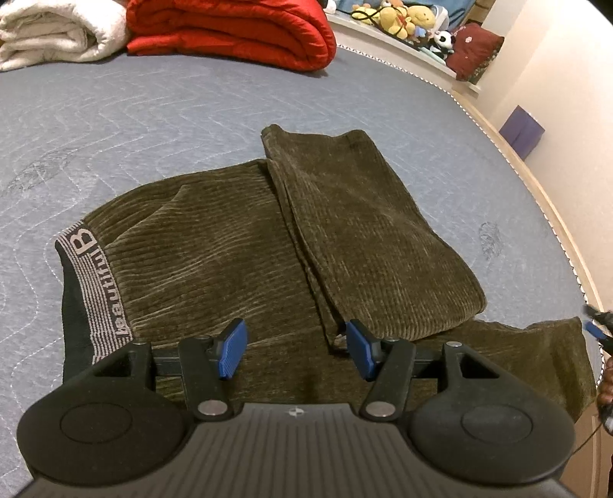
**distance from camera to the purple box located at (523,130)? Reply in plain English.**
It's 98.5 cm away.

**In this picture, how far from the camera is the point at (147,188)? Reply in plain English.**
I'd estimate 29.4 cm.

**From the camera's point of view, is the grey lettered waistband located at (86,290) more than 8.6 cm away?**
yes

**How far from the camera would you say the folded red quilt located at (238,30) is? Reply in plain English.**
Around 55.8 cm.

**Estimate how far from the lens the point at (378,356) is. Reply in plain English.**
9.7 cm or so.

**I'm wondering how far the grey-blue mattress located at (153,126) is from the grey lettered waistband located at (86,290). Reply in plain English.**
They're about 31.3 cm apart.

**depth from camera for the grey-blue mattress located at (153,126)
Reply in plain English.**
It's 39.3 cm away.

**How far off is the point at (410,59) from whoever took this picture? Reply in plain English.**
Around 109.5 cm.

